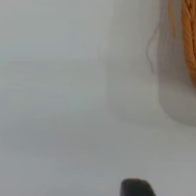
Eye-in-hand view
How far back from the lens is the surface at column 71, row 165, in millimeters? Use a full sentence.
Looking through the camera, the surface at column 71, row 165 is about 495 millimeters away.

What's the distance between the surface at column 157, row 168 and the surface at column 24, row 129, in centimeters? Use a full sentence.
The real-world distance between the surface at column 157, row 168 and the surface at column 24, row 129 is approximately 15.6 centimeters.

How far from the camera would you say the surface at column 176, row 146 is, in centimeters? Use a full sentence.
The surface at column 176, row 146 lies at roughly 51.3 centimeters from the camera.

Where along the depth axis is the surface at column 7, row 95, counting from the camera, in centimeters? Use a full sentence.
The z-distance from the camera to the surface at column 7, row 95 is 52.9 centimeters.

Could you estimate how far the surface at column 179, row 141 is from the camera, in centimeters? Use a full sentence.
From where the picture was taken, the surface at column 179, row 141 is about 51.6 centimeters away.

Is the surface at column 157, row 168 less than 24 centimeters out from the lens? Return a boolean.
False

